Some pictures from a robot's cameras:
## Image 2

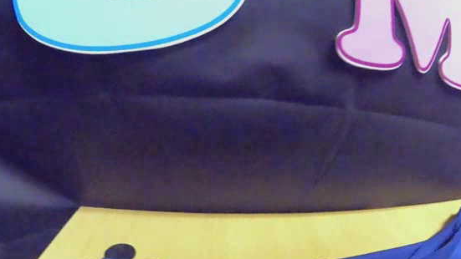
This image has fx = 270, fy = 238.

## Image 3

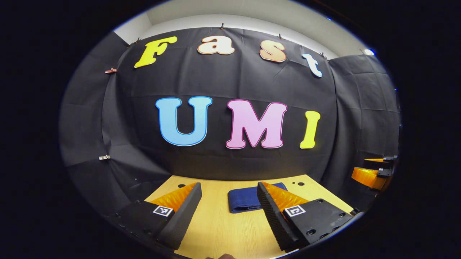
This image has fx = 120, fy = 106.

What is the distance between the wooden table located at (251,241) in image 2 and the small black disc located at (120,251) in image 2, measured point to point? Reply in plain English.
The segment joining the wooden table located at (251,241) in image 2 and the small black disc located at (120,251) in image 2 has a length of 19.4cm.
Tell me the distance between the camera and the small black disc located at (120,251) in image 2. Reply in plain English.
The small black disc located at (120,251) in image 2 sits 31.4cm from the camera.
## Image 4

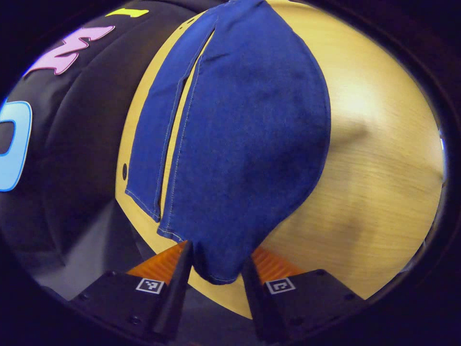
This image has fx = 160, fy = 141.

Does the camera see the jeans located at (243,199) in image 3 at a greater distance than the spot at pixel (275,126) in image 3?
No.
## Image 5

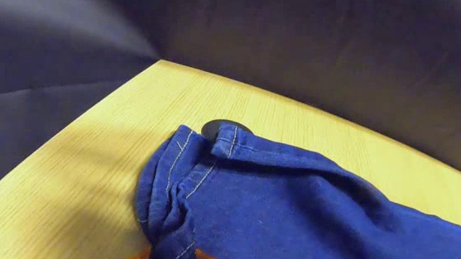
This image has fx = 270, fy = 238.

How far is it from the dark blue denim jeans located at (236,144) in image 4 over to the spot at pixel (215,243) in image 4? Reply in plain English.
The real-world distance between the dark blue denim jeans located at (236,144) in image 4 and the spot at pixel (215,243) in image 4 is approximately 12.3cm.
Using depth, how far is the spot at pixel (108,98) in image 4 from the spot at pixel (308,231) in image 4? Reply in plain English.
The direct distance between the spot at pixel (108,98) in image 4 and the spot at pixel (308,231) in image 4 works out to 67.6cm.
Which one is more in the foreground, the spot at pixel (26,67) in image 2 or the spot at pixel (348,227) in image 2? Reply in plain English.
Of the spot at pixel (26,67) in image 2 and the spot at pixel (348,227) in image 2, the lower depth value goes to the spot at pixel (26,67) in image 2.
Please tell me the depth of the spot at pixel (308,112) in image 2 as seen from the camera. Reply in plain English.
Measured from the camera, the spot at pixel (308,112) in image 2 is 34.4cm away.
